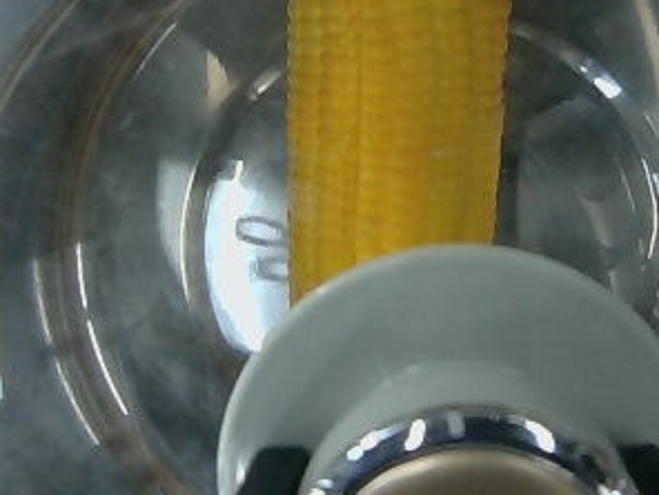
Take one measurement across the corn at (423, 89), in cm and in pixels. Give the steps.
Physical size ≈ 4.9 cm
Opposite edges: (288, 86), (504, 91)
Size in the image = sqrt((504 - 288)^2 + (91 - 86)^2) = 216 px
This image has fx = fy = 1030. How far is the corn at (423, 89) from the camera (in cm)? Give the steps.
Depth = focal length * physical size / size in the image = 1030 * 4.9 / 216 = 23.4 cm
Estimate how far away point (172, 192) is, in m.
0.274
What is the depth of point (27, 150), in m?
0.228
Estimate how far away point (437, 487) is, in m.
0.129
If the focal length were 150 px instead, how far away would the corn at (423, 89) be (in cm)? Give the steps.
Depth = focal length * physical size / size in the image = 150 * 4.9 / 216 = 3.4 cm
